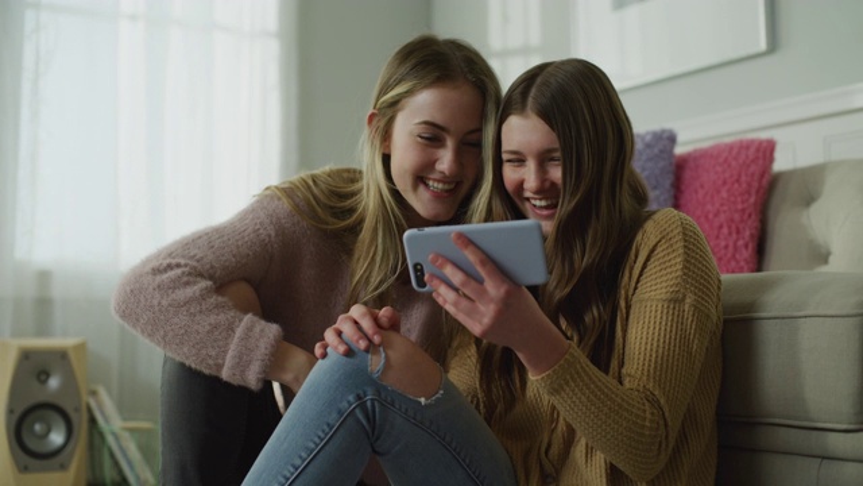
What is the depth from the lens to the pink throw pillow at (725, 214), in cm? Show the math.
Opposite edges: (725, 142), (725, 273)
Physical size across the line of sight: about 28.3 cm
Size in the image = 273 - 142 = 131 px
Focal length: about 890 px
Distance = focal length * physical size / size in the image = 890 * 28.3 / 131 = 192.3 cm
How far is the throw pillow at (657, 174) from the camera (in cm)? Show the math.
Opposite edges: (655, 129), (653, 210)
Physical size across the line of sight: about 18.5 cm
Size in the image = sqrt((655 - 653)^2 + (210 - 129)^2) = 81 px
Distance = focal length * physical size / size in the image = 890 * 18.5 / 81 = 203.3 cm
